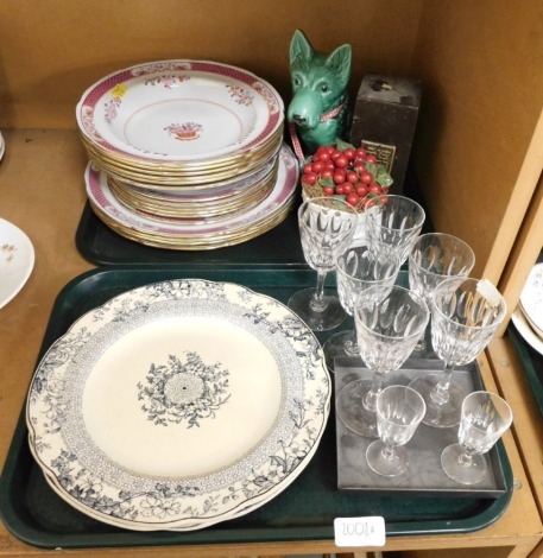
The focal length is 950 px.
Q: Please work out how wide the black metal box at [386, 121] is.
[A] 6.9 centimeters
[B] 15.0 centimeters
A: A
Q: What is the longest dimension of the pink bordered dinner plate at [178, 112]?
[A] 3.2 centimeters
[B] 23.8 centimeters
[C] 12.2 centimeters
[D] 6.2 centimeters
A: B
Q: Along whichever side is longest, how long is the wine glass at [380, 349]?
[A] 44.8 centimeters
[B] 25.5 centimeters
[C] 14.5 centimeters
A: C
